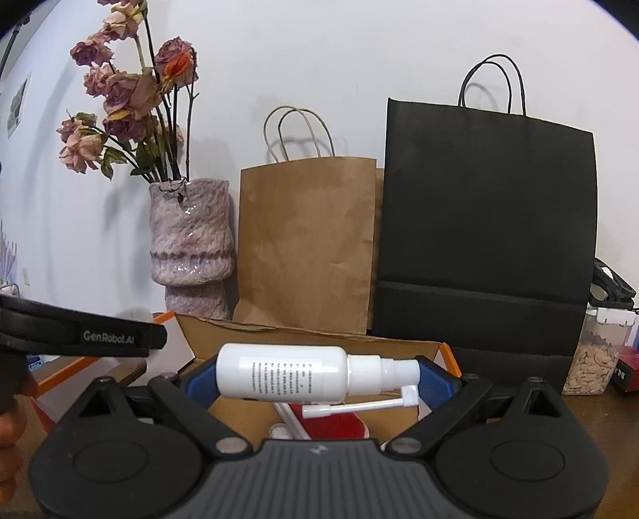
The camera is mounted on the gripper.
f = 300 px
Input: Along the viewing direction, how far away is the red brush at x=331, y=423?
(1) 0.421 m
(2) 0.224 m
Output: 2
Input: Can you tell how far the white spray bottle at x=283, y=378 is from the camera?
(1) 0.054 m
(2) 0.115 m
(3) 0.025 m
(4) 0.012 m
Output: 2
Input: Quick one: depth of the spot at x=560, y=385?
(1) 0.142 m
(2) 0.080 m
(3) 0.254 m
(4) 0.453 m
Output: 3
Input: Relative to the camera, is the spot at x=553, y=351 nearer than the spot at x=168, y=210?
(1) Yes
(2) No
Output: 1
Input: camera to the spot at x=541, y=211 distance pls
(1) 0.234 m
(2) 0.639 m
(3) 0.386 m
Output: 1
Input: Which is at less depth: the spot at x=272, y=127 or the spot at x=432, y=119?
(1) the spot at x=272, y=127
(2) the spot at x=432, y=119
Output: 2
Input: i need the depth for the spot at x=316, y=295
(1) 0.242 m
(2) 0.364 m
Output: 2
